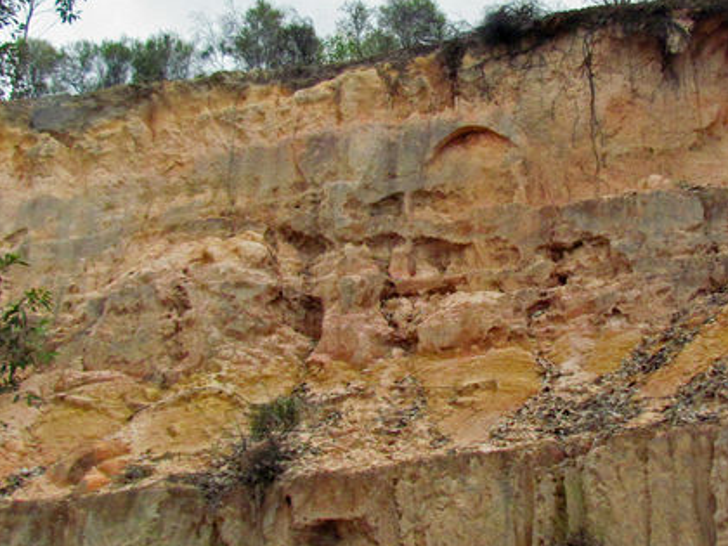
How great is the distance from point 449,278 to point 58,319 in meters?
4.90

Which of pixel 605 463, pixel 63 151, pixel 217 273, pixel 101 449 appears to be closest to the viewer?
pixel 605 463

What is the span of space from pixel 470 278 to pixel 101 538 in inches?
183

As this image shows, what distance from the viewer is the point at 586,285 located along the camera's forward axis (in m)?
10.2

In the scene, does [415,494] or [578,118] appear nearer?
[415,494]

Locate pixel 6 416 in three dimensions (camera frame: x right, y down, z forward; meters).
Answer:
(-3.82, 1.56, 10.99)

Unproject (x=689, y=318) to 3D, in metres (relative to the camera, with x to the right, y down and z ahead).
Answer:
(3.17, 0.44, 9.13)

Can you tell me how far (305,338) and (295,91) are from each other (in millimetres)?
3780

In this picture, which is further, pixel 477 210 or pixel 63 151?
pixel 63 151

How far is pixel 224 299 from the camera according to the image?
11.5 meters

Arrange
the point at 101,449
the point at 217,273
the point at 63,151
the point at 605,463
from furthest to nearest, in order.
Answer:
1. the point at 63,151
2. the point at 217,273
3. the point at 101,449
4. the point at 605,463

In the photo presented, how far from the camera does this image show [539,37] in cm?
1207

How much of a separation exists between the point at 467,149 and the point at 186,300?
3795 mm

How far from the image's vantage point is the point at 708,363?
8.24 m

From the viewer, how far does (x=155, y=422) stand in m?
10.3

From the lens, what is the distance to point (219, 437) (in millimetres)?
9790

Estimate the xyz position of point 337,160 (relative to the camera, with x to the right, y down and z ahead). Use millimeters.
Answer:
(-311, -1421, 12445)

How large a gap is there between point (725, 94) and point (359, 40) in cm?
1239

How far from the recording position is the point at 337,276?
11.5 meters

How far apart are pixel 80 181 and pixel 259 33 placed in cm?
957

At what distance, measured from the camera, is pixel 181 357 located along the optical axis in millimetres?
11160

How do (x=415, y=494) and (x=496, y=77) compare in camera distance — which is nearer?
(x=415, y=494)

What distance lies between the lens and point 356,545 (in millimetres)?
8408
